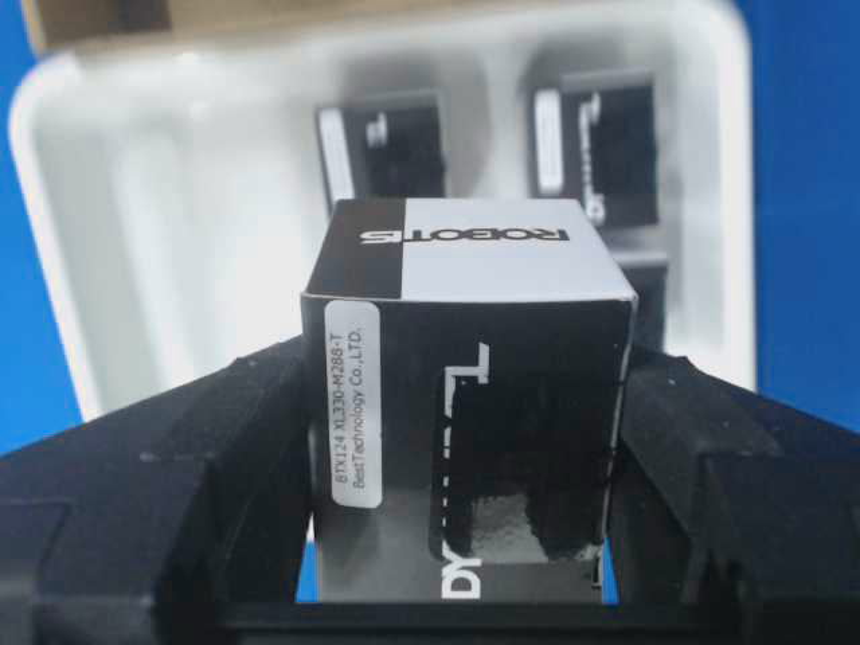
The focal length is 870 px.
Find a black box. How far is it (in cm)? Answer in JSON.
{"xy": [470, 321], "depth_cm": 12.2}
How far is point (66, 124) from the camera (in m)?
0.365
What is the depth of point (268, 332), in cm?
41.1
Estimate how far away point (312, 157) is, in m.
0.385
